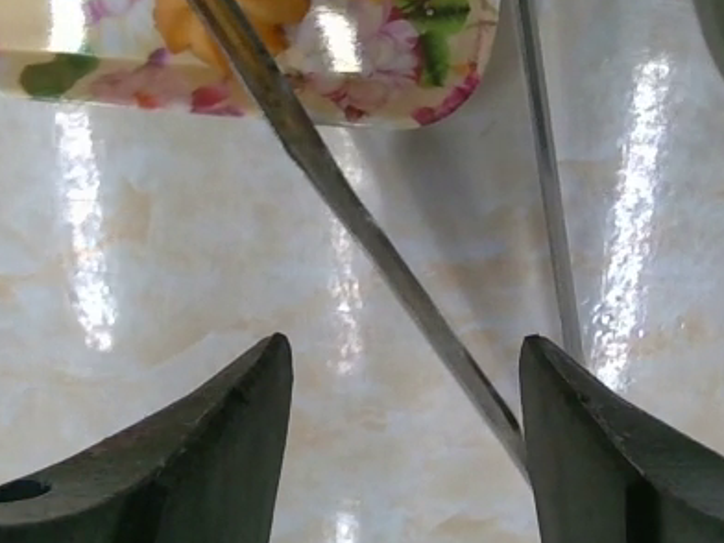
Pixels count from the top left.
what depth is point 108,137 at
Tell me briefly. In this image, the depth of point 108,137 is roughly 21.7 centimeters.
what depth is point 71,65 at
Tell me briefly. In this image, the depth of point 71,65 is roughly 20.4 centimeters.
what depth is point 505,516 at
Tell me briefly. In this image, the depth of point 505,516 is roughly 24.1 centimeters.
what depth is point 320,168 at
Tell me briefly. In this image, the depth of point 320,168 is roughly 20.7 centimeters.
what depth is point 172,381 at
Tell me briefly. In this image, the depth of point 172,381 is roughly 24.3 centimeters.
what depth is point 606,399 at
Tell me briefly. In this image, the depth of point 606,399 is roughly 10.7 centimeters.
